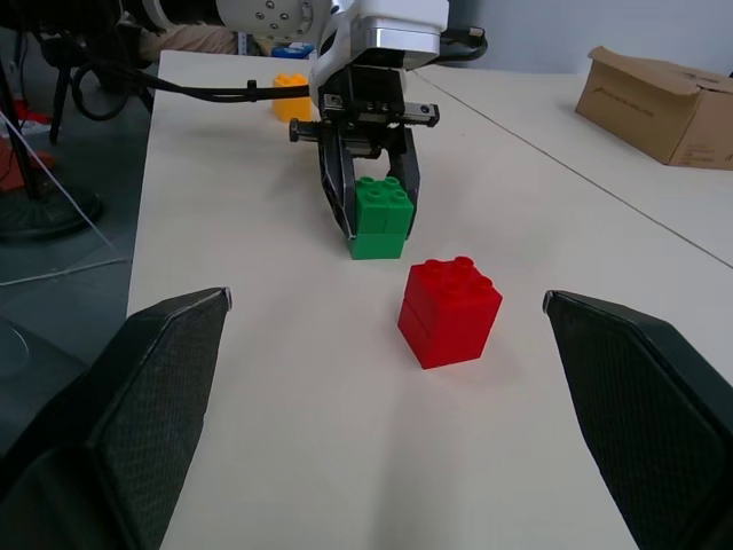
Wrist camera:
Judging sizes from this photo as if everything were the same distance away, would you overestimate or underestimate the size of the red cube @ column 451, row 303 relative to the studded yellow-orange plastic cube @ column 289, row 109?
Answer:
overestimate
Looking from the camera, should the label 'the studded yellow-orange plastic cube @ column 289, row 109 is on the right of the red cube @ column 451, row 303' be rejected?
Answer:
yes
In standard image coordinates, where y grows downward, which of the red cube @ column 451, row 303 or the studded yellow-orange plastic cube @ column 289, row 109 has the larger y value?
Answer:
the red cube
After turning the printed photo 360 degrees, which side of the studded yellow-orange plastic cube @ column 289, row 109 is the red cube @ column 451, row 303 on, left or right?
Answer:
right
